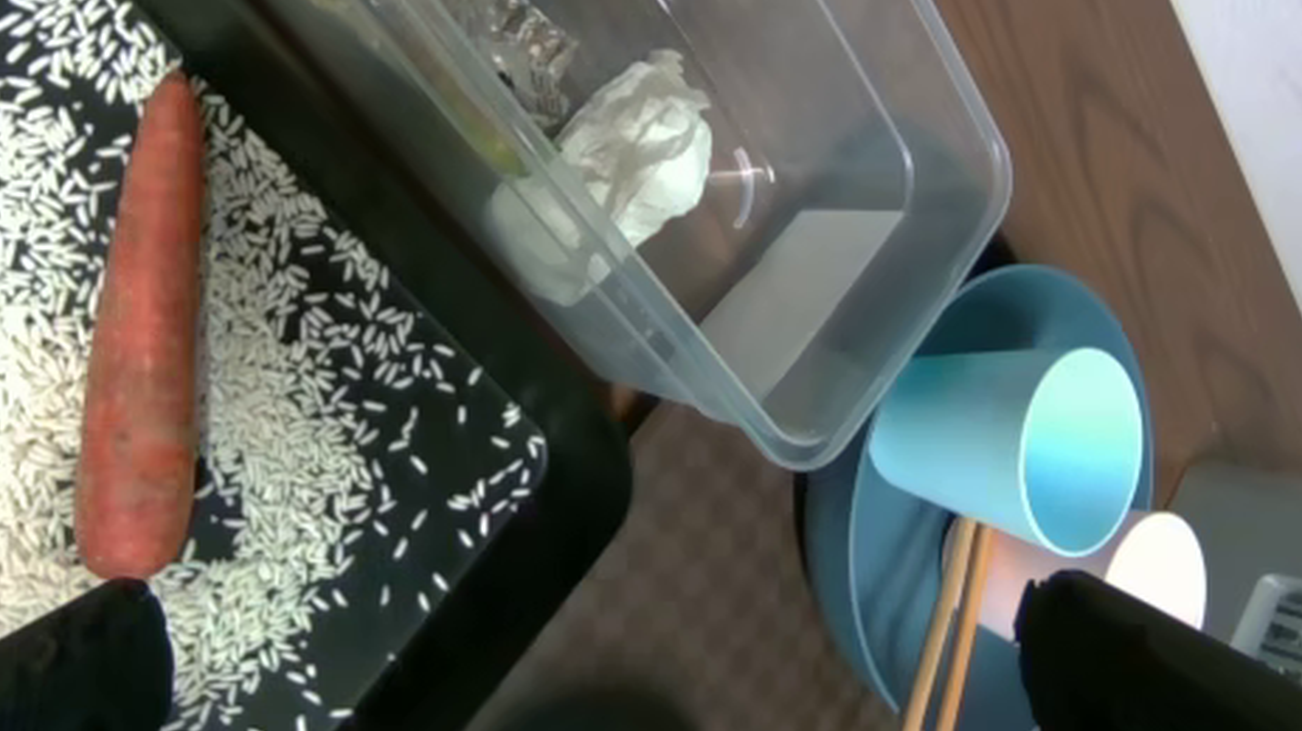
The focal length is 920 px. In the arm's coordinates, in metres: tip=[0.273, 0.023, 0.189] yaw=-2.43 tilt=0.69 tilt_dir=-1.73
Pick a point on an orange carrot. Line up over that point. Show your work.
Orange carrot: pixel (136, 470)
Where the gripper would land: (220, 396)
Gap right in the image ≈ -0.024 m
Gap up in the image ≈ -0.014 m
Image right, in the arm's axes = (cos(yaw), sin(yaw)) = (cos(-2.43), sin(-2.43)) = (-0.757, -0.653)
Image up, in the arm's axes = (-sin(yaw), cos(yaw)) = (0.653, -0.757)
Move = gap right × image right + gap up × image up = -0.024 × (-0.757, -0.653) + (-0.014) × (0.653, -0.757) = (0.009, 0.026) m
Target = tip + move = (0.273, 0.023) + (0.009, 0.026) = (0.282, 0.049) m
Distance to move = √(0.009² + 0.026²) = 0.028 m
Already lined up (within 0.02 m)? 0.028 ≥ 0.02, so no
